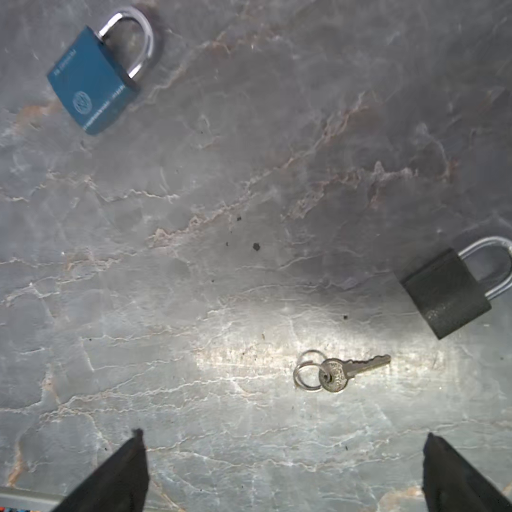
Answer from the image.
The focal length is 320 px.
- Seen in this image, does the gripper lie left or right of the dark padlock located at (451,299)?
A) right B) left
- B) left
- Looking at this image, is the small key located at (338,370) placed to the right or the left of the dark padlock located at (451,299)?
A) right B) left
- B) left
